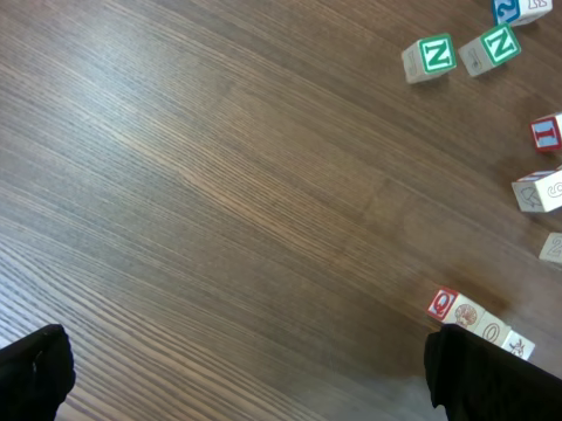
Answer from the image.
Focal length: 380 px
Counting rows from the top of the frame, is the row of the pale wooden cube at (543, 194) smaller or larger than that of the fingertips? smaller
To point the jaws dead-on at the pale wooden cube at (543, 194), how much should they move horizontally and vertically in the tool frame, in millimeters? right 257 mm, then down 62 mm
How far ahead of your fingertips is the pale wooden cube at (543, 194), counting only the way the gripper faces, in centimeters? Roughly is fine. around 24 cm
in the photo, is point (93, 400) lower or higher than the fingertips lower
